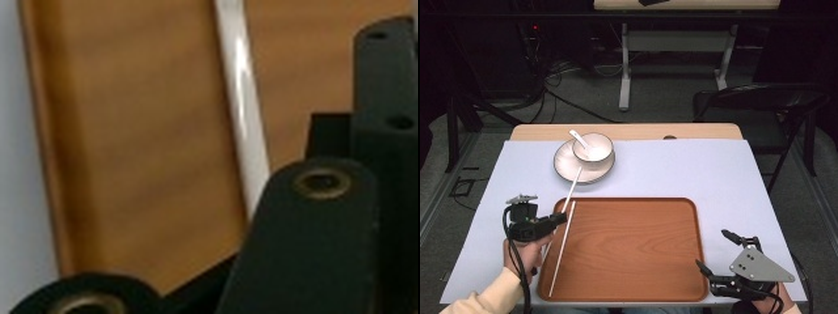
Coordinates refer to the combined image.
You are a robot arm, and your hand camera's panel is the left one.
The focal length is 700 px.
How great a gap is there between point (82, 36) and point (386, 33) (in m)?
0.086

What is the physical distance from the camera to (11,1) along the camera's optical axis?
174mm

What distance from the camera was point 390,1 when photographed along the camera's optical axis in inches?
7.47

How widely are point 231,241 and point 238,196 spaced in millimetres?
10

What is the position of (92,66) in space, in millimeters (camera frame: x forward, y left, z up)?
(169, 25, 21)

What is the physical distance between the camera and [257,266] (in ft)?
0.213

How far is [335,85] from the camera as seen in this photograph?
178mm

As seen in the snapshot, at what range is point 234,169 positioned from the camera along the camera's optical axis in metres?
0.167

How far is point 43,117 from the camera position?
15.4 cm

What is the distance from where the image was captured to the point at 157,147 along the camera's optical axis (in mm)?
165

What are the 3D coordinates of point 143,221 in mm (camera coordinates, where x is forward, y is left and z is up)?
(159, 13, -13)

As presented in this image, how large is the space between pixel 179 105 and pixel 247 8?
0.108 feet

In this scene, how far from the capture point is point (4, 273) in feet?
0.511

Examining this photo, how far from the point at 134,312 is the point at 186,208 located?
0.313 ft

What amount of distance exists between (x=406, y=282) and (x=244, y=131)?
0.090 meters

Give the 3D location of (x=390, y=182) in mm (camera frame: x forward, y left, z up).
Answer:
(80, -21, -3)

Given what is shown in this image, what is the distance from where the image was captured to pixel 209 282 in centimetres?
7.8
